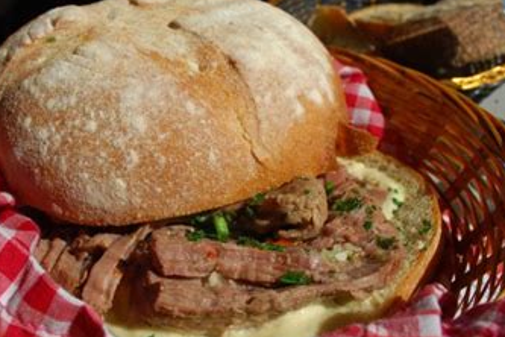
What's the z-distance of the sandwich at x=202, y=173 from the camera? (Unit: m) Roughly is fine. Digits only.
0.36
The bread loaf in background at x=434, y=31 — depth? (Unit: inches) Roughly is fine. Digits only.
20
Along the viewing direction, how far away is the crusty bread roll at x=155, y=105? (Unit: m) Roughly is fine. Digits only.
0.36
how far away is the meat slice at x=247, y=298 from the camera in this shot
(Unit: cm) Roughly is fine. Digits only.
34
